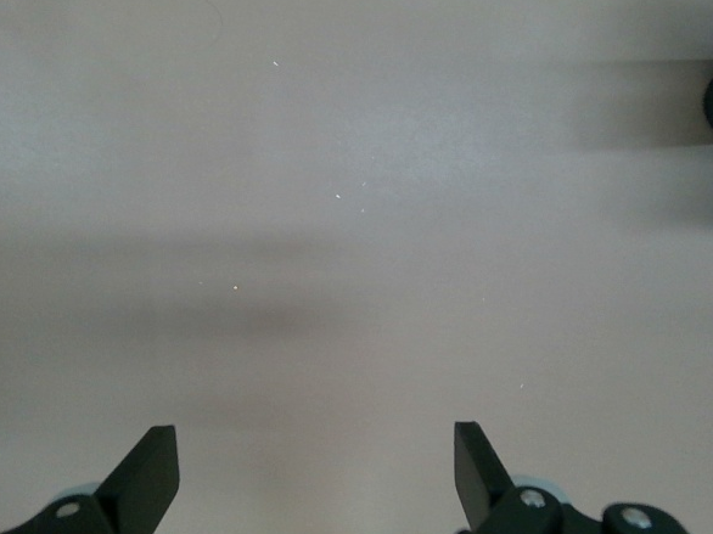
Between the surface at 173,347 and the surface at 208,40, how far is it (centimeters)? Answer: 38.0 cm
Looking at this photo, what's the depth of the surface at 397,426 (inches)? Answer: 24.6 in
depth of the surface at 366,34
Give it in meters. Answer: 0.540 m
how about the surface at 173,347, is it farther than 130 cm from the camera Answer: No
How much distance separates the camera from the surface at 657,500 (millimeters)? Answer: 645 mm
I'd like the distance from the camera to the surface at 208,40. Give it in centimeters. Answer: 54.0 cm
